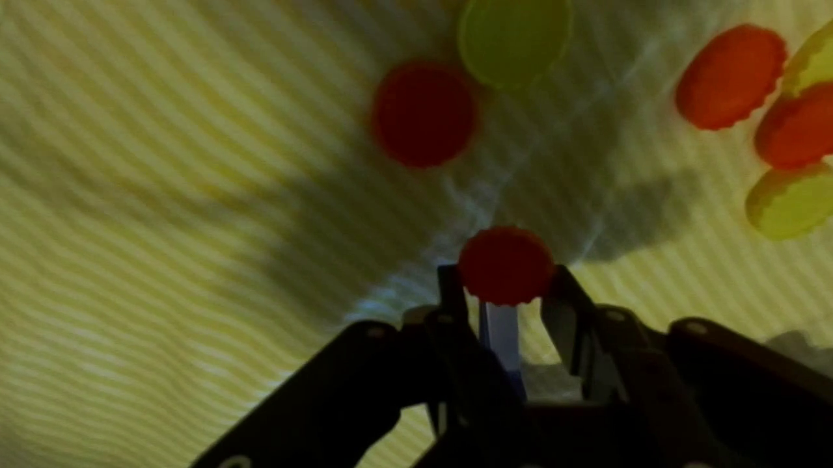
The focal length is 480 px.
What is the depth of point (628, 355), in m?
0.103
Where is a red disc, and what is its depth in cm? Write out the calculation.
Location: (423, 106)
Opposite edges: (419, 167), (430, 62)
Apparent span = sqrt((430 - 419)^2 + (167 - 62)^2) = 106 px
Physical span ≈ 3.1 cm
Depth = focal length * physical span / apparent span = 480 * 3.1 / 106 = 14.0 cm
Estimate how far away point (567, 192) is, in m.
0.167
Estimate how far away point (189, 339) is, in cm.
18.8
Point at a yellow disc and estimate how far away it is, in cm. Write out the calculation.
Location: (513, 33)
Opposite edges: (458, 44), (566, 44)
Apparent span = 566 - 458 = 108 px
Physical span ≈ 3.1 cm
Depth = focal length * physical span / apparent span = 480 * 3.1 / 108 = 13.8 cm
